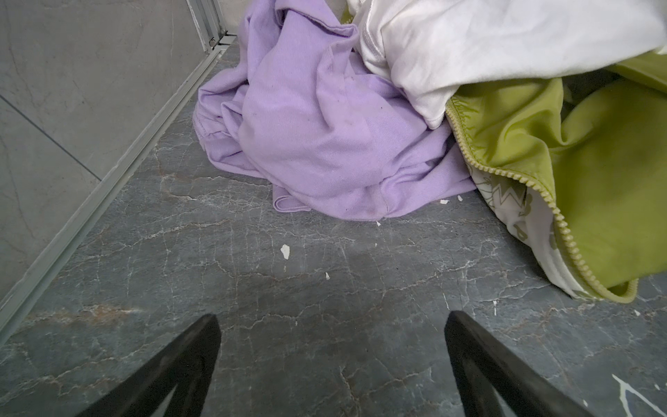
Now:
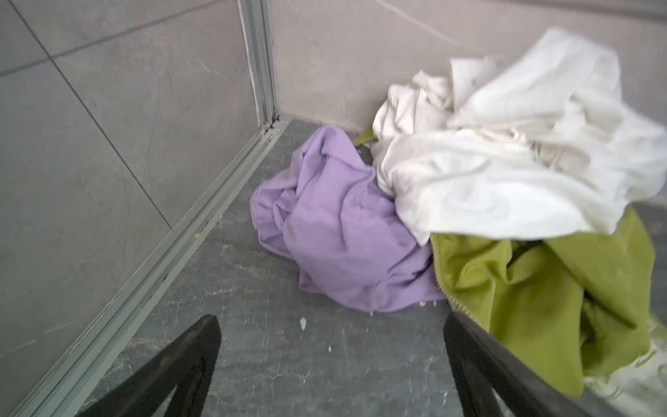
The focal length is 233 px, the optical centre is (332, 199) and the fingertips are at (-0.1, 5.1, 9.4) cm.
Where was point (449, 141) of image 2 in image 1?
out of view
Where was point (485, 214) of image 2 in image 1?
[533, 36]
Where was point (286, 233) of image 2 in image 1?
[243, 136]
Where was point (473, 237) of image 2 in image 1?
[513, 83]
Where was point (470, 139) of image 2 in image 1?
out of view
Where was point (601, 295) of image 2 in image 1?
out of view
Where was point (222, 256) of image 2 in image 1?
[161, 189]
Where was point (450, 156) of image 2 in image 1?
out of view
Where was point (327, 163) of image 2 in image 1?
[286, 21]
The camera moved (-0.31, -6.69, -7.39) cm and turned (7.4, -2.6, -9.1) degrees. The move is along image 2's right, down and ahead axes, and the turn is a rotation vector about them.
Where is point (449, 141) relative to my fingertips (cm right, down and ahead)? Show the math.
Match in image 1: out of view, so can't triangulate
Depth by eye ~ 25.1 cm
Right of the camera ~ 12.6 cm
Down from the camera ~ -5.8 cm
Offset = (right, down, depth) - fingertips = (12.6, -5.8, 25.1) - (-0.1, 5.1, 9.4) = (12.7, -10.9, 15.7) cm
Is that point where the fingertips would close? no
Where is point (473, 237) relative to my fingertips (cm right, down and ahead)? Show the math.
Match in image 1: (513, 83)
Lens distortion: small, but non-square pixels can throw off triangulation
Depth by eye ~ 24.5 cm
Right of the camera ~ 14.8 cm
Down from the camera ~ 3.8 cm
Offset = (right, down, depth) - fingertips = (14.8, 3.8, 24.5) - (-0.1, 5.1, 9.4) = (14.9, -1.3, 15.1) cm
Is that point where the fingertips would close? no
